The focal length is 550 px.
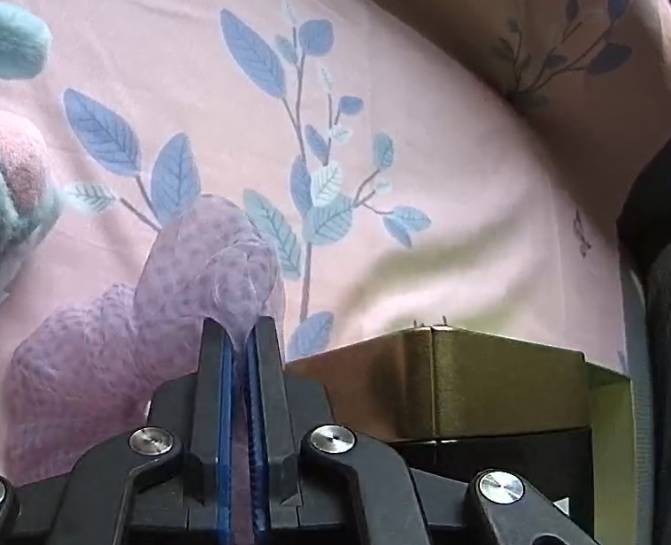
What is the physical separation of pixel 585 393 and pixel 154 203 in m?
0.180

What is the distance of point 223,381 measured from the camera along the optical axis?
0.102 metres

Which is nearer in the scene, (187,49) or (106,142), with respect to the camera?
(106,142)

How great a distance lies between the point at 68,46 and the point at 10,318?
124 mm

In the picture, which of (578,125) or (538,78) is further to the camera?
(578,125)

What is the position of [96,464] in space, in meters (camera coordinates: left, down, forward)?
(0.035, 0.030, 0.074)

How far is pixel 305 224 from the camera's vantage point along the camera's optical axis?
10.66 inches

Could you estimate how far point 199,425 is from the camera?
8.7 cm

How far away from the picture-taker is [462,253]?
0.351m

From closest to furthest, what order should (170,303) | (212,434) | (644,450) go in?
(212,434)
(170,303)
(644,450)

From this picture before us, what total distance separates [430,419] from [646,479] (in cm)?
67.6

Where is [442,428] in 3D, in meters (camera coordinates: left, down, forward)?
(-0.024, 0.034, 0.114)

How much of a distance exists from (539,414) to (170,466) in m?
0.102

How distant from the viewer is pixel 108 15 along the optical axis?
0.222 meters

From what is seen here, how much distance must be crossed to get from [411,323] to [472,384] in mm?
176

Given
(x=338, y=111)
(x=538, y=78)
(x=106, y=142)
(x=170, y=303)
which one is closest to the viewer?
(x=170, y=303)

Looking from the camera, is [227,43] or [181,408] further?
[227,43]

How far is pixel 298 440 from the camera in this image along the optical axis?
90 millimetres

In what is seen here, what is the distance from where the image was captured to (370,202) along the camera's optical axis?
12.12 inches

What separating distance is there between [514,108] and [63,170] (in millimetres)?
455

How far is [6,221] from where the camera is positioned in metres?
0.097

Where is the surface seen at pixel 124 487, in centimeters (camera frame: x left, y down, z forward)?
(2.9, 3.2, 7.0)

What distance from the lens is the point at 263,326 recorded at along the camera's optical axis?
0.398 ft
